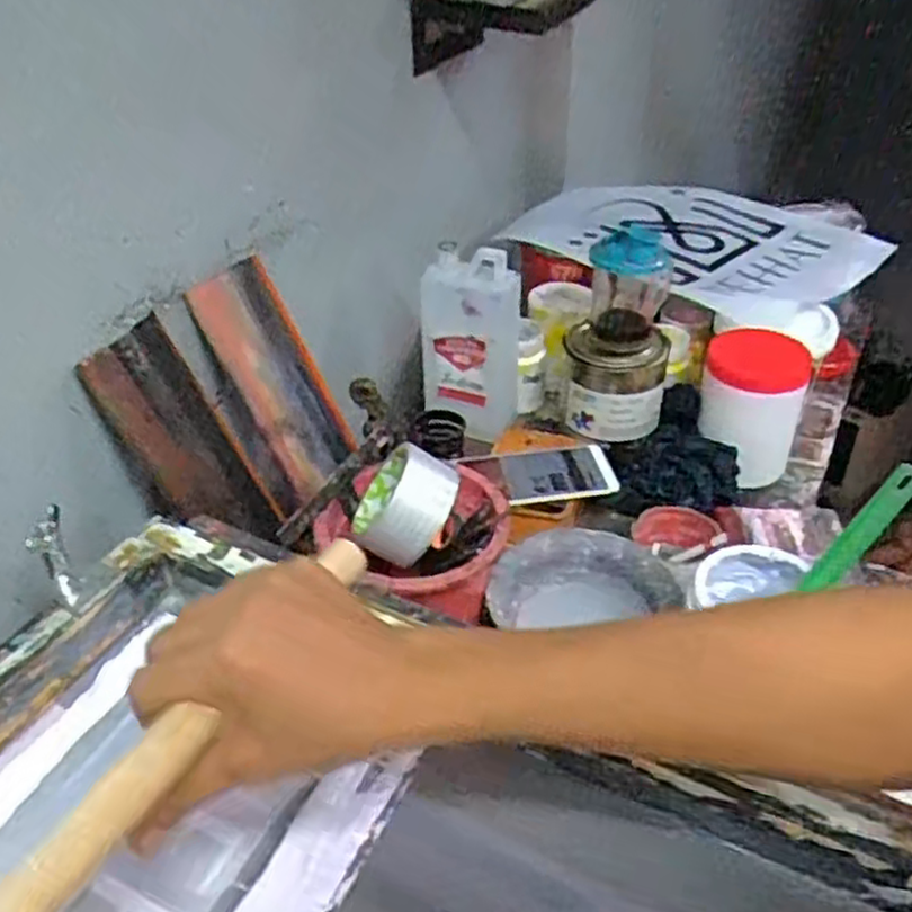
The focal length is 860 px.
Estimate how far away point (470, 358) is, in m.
0.925
